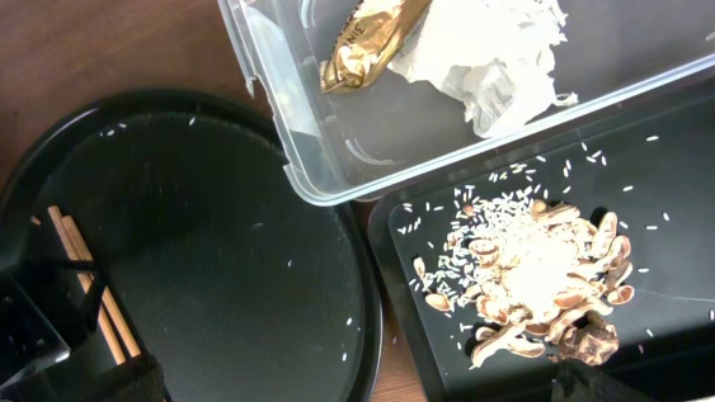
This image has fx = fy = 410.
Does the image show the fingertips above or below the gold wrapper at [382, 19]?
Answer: The fingertips appear below the gold wrapper at [382, 19] in the image.
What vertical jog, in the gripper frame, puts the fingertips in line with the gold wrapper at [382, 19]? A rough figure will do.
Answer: Around 8 cm up, I think.
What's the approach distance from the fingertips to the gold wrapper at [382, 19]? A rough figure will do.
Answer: About 24 cm.
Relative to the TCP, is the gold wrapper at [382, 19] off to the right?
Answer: Yep
